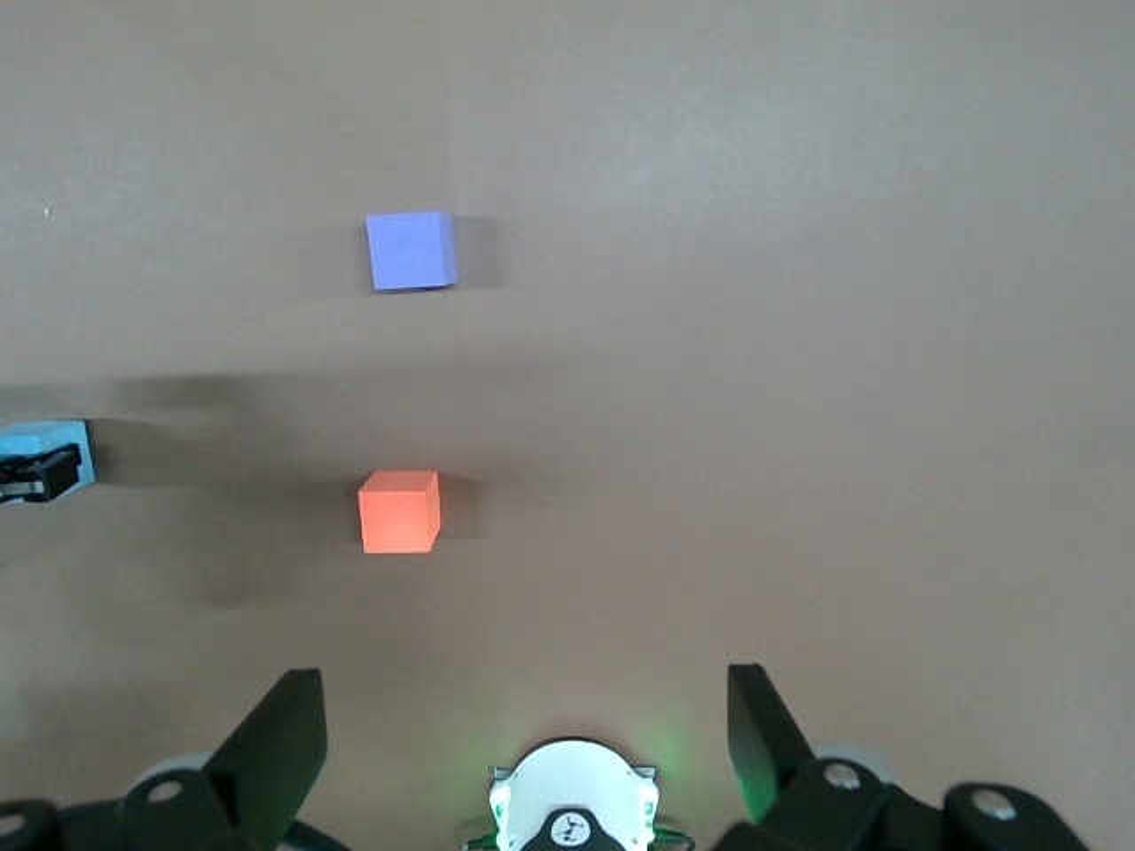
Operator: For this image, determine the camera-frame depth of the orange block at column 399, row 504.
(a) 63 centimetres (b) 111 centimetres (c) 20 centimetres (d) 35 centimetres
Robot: (a)
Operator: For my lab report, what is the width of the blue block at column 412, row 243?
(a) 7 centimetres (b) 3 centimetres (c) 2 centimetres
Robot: (a)
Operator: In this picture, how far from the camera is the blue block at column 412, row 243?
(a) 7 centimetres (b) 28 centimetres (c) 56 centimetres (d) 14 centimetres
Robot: (c)
